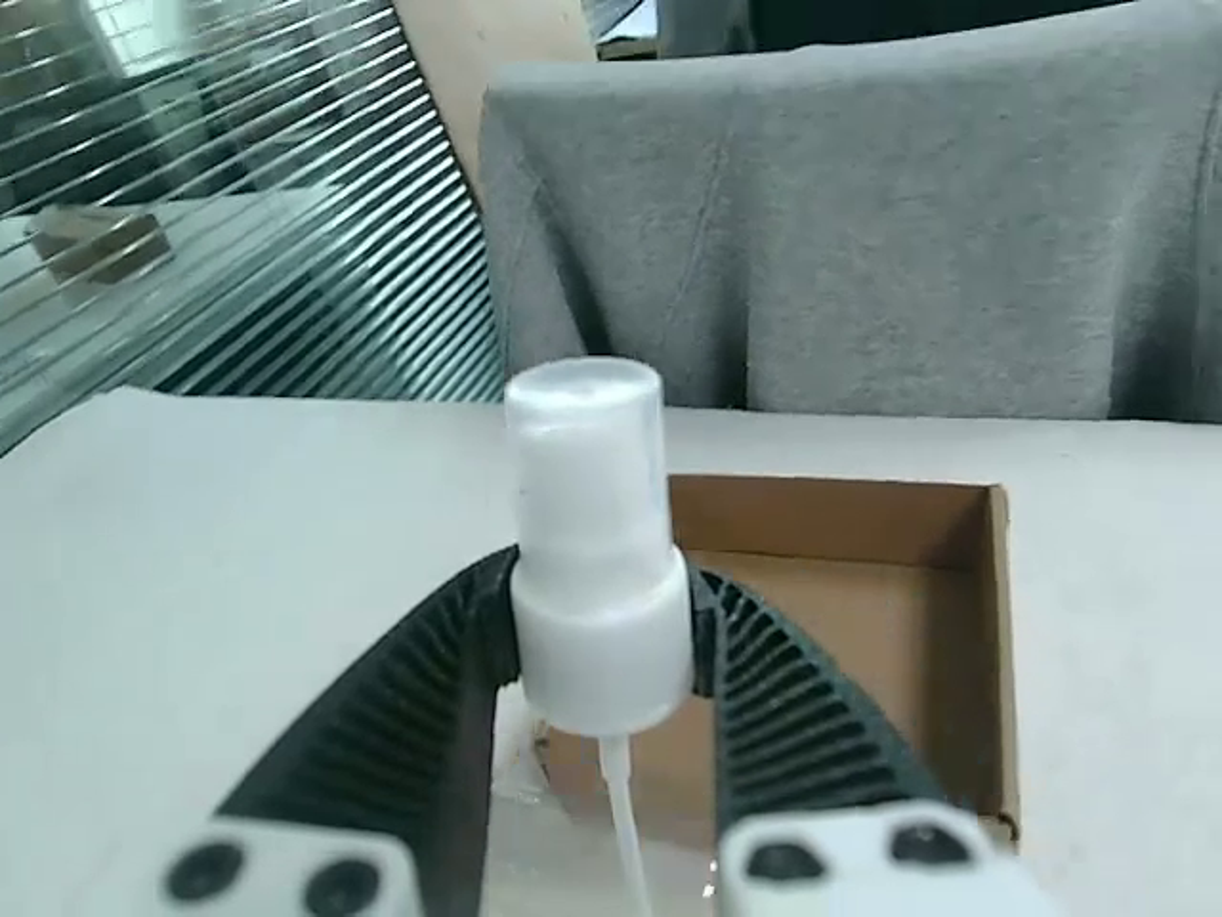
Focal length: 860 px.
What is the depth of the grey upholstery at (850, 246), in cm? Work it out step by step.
True size ≈ 19.4 cm
Opposite edges: (850, 46), (850, 413)
Apparent size = 413 - 46 = 367 px
Distance from the camera = focal length × true size / apparent size = 860 × 19.4 / 367 = 45.5 cm
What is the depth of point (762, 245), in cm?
47.0
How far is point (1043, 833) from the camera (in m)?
0.292
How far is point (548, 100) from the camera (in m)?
0.486
